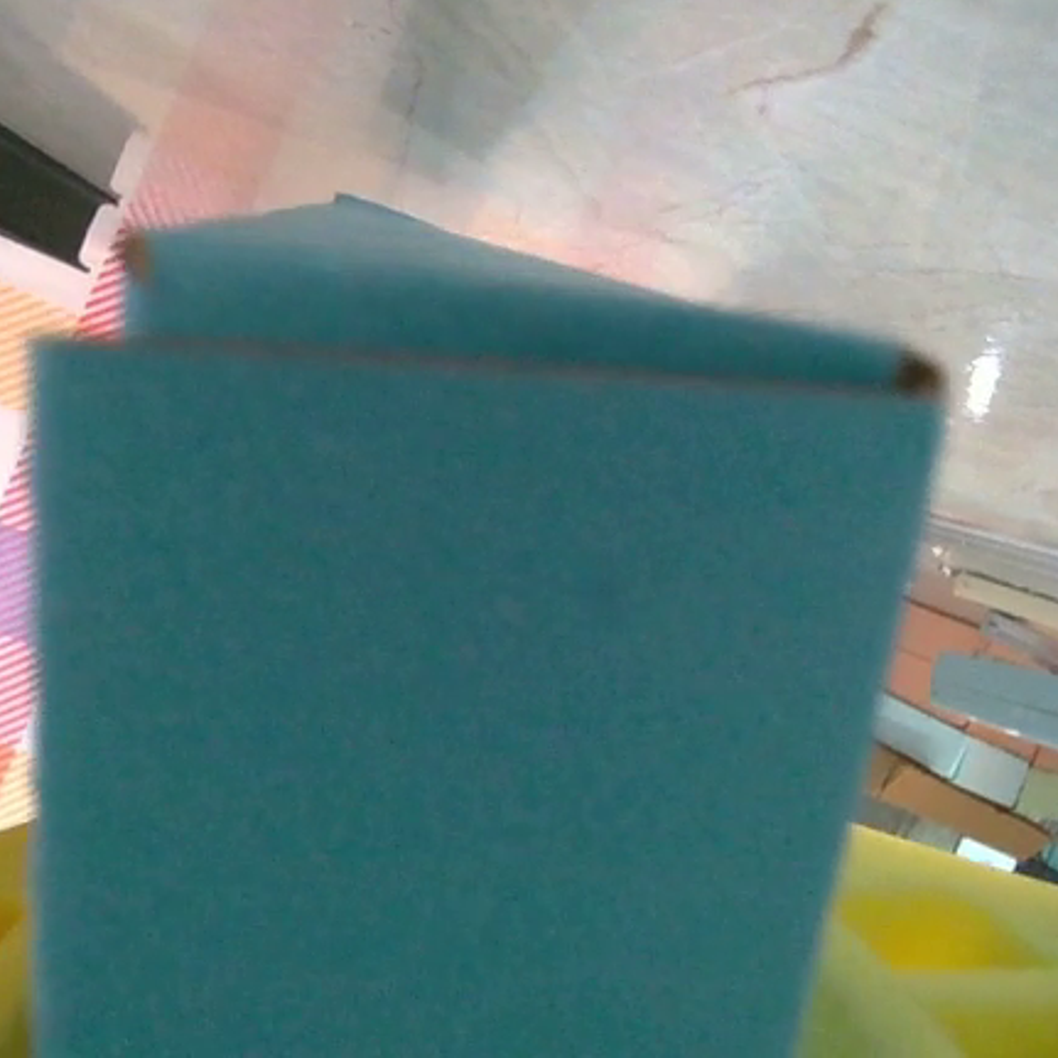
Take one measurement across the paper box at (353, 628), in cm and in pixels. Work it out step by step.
Actual span ≈ 4.2 cm
Edge pixels: (38, 628), (894, 628)
Apparent span = 894 − 38 = 856 px
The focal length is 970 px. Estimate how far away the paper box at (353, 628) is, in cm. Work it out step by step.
Depth = focal length × actual span ÷ apparent span = 970 × 4.2 ÷ 856 = 4.8 cm
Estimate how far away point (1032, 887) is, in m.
0.069
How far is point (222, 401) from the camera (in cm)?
4.3
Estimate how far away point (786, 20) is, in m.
0.098
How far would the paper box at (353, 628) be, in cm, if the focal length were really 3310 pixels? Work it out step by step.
Depth = focal length × actual span ÷ apparent span = 3310 × 4.2 ÷ 856 = 16.2 cm
